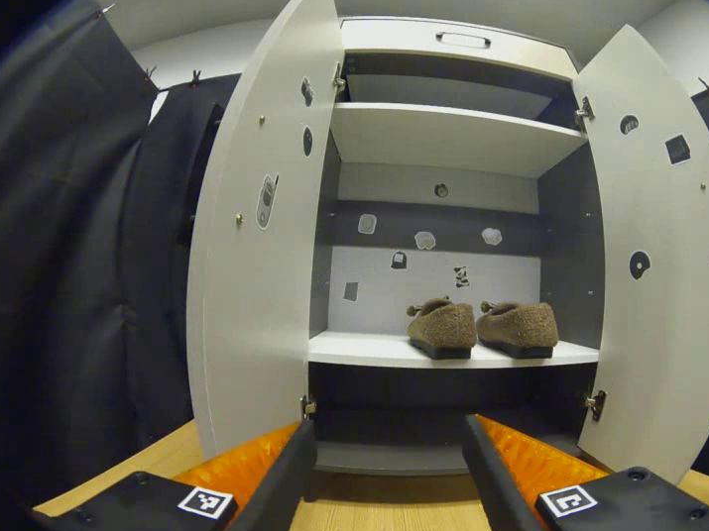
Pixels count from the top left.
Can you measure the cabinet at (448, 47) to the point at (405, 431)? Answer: 89.5cm
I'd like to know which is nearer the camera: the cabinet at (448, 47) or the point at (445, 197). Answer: the cabinet at (448, 47)
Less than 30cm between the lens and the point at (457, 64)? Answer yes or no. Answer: no
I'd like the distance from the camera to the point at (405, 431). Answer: 53.2cm
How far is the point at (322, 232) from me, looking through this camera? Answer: 61.2cm
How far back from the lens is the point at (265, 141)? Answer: 25.0cm
